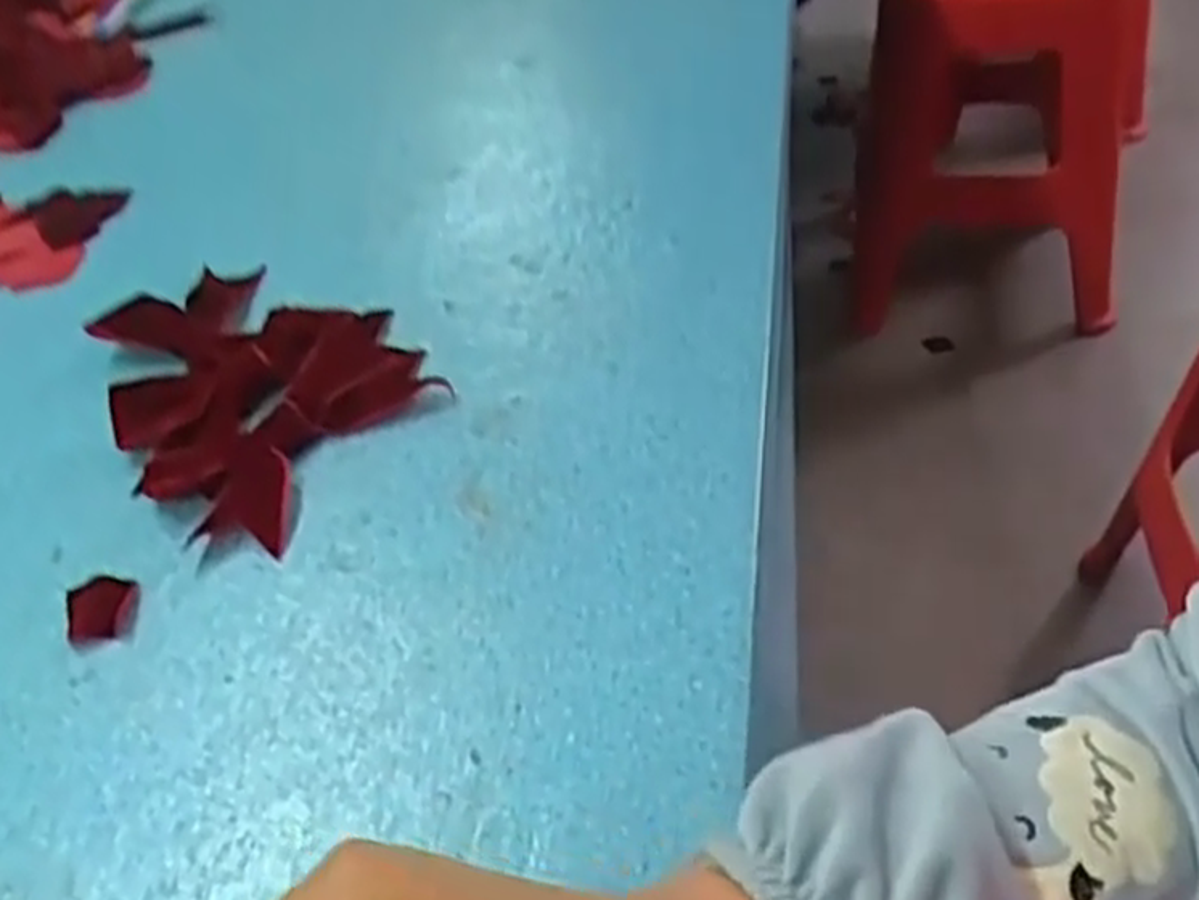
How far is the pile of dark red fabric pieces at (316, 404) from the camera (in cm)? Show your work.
Opposite edges: (156, 501), (349, 310)
True size ≈ 13.5 cm
Size in pixels = sqrt((349 - 156)^2 + (501 - 310)^2) = 272 px
Focal length ≈ 1200 px
Distance from the camera = focal length * true size / size in pixels = 1200 * 13.5 / 272 = 59.6 cm
